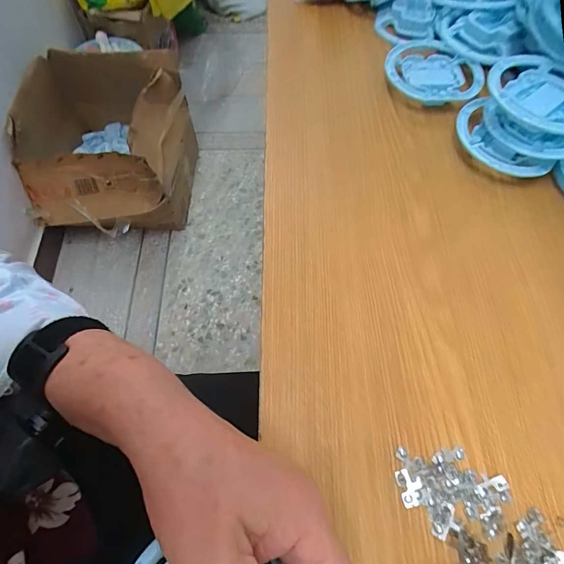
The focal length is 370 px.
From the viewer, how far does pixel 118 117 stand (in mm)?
1387

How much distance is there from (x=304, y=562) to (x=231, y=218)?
126.3 cm

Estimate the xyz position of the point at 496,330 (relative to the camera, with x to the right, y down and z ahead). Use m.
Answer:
(0.170, 0.039, 0.293)

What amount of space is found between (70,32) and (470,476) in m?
2.354

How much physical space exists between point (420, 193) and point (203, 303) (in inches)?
35.17

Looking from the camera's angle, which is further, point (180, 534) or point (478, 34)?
point (478, 34)

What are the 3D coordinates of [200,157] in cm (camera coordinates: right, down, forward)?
(-35.0, -53.1, 158.4)

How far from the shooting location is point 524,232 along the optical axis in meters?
0.337

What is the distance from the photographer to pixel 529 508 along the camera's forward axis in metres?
0.238

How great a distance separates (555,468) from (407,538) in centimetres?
11.4

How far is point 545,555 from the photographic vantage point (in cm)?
22.3

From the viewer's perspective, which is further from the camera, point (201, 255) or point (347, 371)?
point (201, 255)

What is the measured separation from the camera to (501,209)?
1.153ft

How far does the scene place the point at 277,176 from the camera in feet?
1.176

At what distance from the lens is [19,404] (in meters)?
0.235

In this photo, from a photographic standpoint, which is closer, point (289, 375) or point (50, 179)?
point (289, 375)

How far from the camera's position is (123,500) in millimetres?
313

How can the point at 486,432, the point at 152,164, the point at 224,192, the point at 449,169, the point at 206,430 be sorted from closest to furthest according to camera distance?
1. the point at 206,430
2. the point at 486,432
3. the point at 449,169
4. the point at 152,164
5. the point at 224,192

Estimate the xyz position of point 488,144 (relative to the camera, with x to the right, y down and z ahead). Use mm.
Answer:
(205, -137, 368)

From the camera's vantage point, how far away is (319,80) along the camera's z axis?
0.428m

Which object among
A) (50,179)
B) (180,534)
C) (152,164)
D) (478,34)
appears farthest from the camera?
(152,164)

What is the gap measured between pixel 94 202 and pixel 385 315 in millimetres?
1094

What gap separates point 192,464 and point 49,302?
172mm
